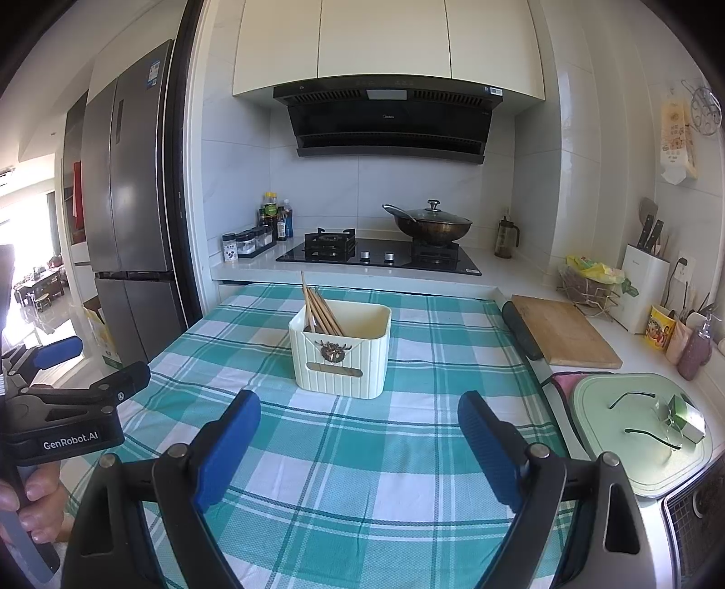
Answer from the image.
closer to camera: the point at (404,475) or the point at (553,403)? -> The point at (404,475)
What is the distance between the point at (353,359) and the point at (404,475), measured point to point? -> ~194 mm
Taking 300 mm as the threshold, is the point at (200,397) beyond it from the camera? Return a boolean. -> True
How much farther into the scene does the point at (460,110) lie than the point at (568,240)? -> ~139 mm
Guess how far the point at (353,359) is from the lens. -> ~429 mm
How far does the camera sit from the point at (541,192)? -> ~881 mm
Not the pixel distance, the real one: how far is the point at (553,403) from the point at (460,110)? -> ~1109 mm
